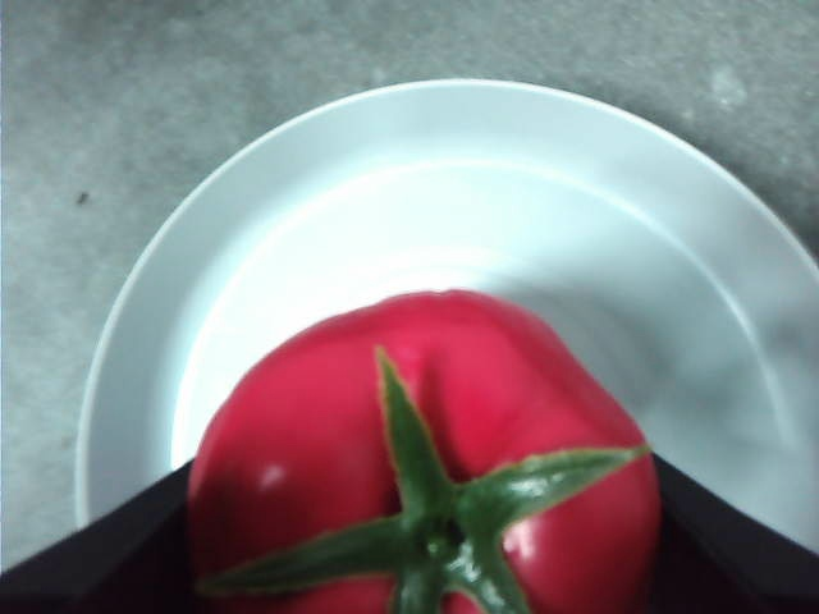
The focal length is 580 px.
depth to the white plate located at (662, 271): 0.131 m.
